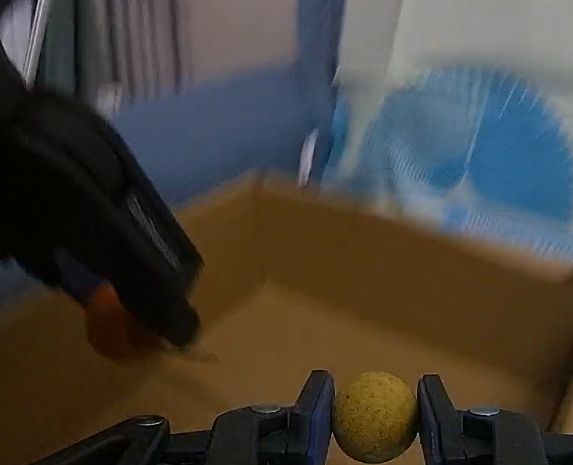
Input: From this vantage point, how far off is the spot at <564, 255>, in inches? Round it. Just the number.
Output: 20
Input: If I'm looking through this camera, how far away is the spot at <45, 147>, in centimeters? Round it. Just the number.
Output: 14
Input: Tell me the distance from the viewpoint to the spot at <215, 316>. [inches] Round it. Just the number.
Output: 17
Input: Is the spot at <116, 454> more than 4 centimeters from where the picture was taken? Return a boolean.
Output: True
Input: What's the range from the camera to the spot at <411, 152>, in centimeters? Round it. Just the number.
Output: 63
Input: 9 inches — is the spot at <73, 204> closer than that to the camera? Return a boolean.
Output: True
